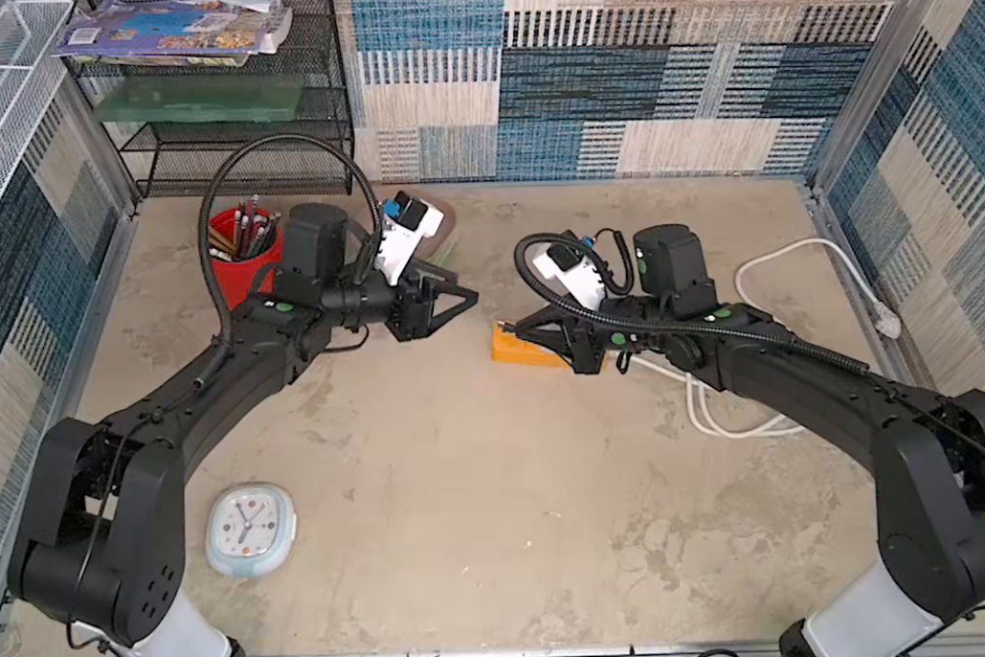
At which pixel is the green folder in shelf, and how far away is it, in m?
(138, 98), 1.008 m
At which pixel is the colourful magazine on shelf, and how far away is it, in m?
(225, 31), 0.830 m
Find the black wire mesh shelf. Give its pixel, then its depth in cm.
(279, 119), 95.1 cm
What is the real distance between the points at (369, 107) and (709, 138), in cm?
56.5
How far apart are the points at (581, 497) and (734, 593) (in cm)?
19.6
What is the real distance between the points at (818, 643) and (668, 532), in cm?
23.4
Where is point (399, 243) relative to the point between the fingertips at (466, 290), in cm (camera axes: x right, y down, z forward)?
-7.1, -5.2, -7.7
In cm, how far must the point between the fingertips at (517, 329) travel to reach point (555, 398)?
17.9
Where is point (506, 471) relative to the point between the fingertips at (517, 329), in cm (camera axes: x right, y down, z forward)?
-0.6, 18.8, 7.6
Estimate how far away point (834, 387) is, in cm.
55.1
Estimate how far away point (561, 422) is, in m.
0.96
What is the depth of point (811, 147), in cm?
122.4
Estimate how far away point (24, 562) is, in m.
0.46
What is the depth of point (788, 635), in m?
0.69
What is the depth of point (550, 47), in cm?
107.5
